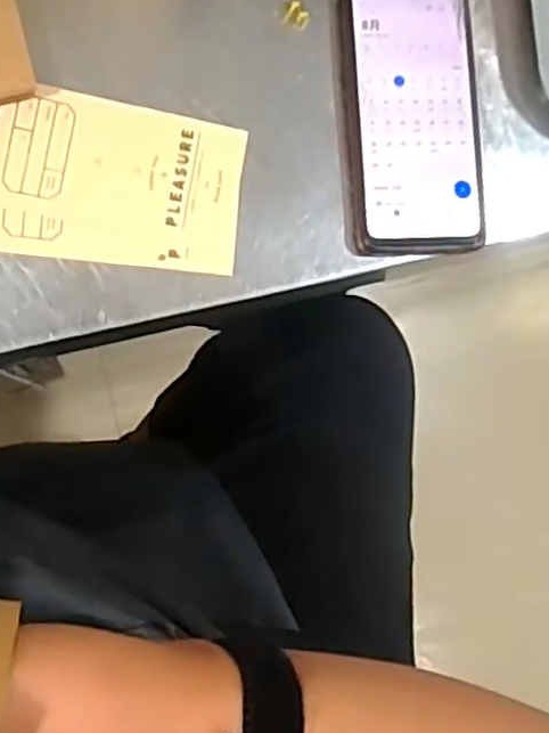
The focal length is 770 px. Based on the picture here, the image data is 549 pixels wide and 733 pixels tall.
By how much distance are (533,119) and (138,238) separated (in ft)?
0.842

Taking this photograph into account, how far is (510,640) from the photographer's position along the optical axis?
154.8 centimetres

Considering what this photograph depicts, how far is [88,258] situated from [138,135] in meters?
0.076

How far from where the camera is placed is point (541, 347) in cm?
144.9

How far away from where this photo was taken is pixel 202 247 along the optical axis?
0.433m

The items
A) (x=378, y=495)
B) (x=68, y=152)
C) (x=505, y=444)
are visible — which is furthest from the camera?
(x=505, y=444)

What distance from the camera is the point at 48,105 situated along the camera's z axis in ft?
1.353

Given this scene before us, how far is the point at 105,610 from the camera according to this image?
413 mm

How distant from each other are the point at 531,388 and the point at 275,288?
113.7 centimetres

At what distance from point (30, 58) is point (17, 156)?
0.178ft

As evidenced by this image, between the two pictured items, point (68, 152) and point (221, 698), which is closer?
point (221, 698)

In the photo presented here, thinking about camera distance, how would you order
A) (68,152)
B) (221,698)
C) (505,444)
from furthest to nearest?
(505,444), (68,152), (221,698)

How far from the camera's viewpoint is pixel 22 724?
0.225 meters

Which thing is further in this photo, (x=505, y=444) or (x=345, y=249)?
(x=505, y=444)

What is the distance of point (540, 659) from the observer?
5.020ft

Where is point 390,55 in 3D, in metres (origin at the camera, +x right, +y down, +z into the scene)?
(0.064, -0.182, 0.459)

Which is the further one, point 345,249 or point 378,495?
point 378,495

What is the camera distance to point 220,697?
0.253 meters

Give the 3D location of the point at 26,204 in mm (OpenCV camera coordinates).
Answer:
(-138, -89, 408)

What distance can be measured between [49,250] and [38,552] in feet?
0.578

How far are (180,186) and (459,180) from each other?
162 millimetres

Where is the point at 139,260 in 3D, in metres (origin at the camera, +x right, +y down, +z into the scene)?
(-0.077, -0.060, 0.424)

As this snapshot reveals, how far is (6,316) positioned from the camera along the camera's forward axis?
0.402 metres
